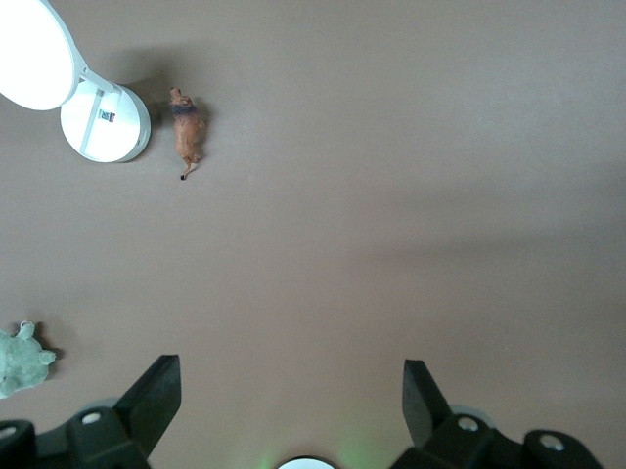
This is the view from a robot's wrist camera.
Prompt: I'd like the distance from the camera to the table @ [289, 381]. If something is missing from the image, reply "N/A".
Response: around 667 millimeters

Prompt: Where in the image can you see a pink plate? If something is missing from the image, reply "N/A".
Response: N/A

